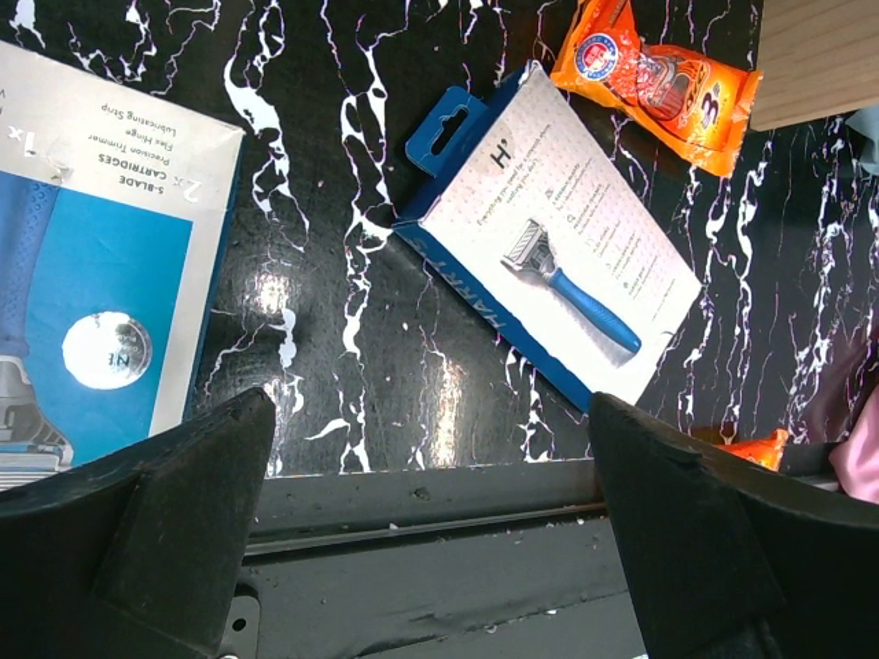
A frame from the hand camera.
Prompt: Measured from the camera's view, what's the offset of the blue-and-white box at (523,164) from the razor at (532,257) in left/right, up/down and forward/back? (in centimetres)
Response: left: 0.5, then up: 4.8, then back: 0.8

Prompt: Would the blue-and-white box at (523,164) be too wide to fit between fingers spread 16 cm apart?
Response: nope

